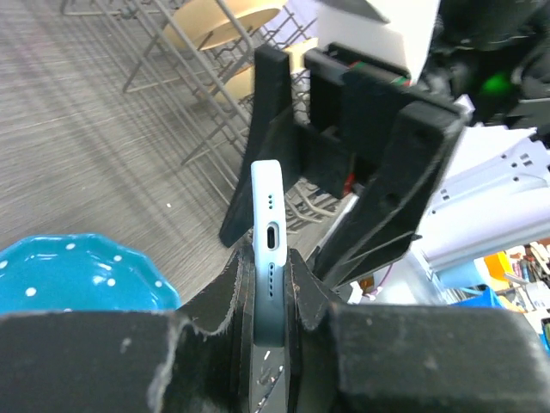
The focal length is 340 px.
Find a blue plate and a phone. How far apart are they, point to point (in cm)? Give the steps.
Blue plate: at (64, 273), depth ≈ 29.6 cm
Phone: at (270, 245), depth ≈ 12.6 cm
Gap across the image ≈ 19.0 cm
Depth gap = 29.6 − 12.6 = 17.0 cm
Distance = √(gap across the image² + depth gap²) = √(19.0² + 17.0²) = 25.5 cm
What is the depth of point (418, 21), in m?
0.144
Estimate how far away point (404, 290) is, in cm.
74.1
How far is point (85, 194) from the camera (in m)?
0.348
